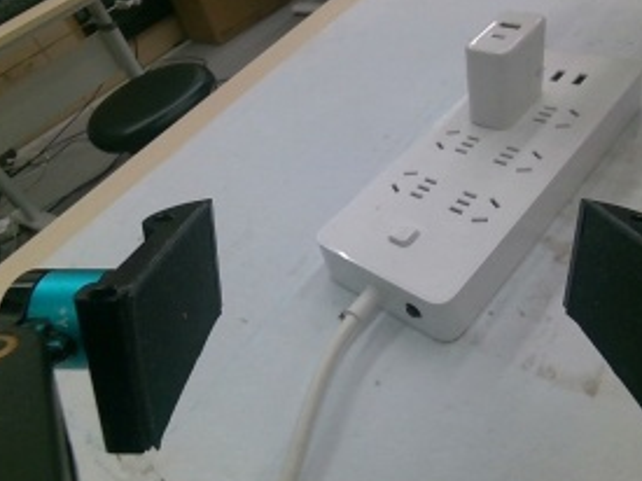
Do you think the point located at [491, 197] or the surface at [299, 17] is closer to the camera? the point located at [491, 197]
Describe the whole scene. A white power strip sits on a light, slightly scuffed table, with a white plug-in adapter at its far end and a pale cable running from its near end. Dark gripper jaws frame the view on the left and right, with a teal part next to the left one. Beyond the table edge are a round dark stool and some cables on the floor.
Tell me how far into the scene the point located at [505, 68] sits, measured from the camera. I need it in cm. 26.0 centimeters
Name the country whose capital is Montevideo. Montevideo is the capital of Uruguay.
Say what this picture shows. A white power strip with an adapter plugged into it lies on a pale tabletop between two dark gripper jaws.
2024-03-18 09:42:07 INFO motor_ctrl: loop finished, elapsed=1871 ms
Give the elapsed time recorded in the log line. 1871 ms
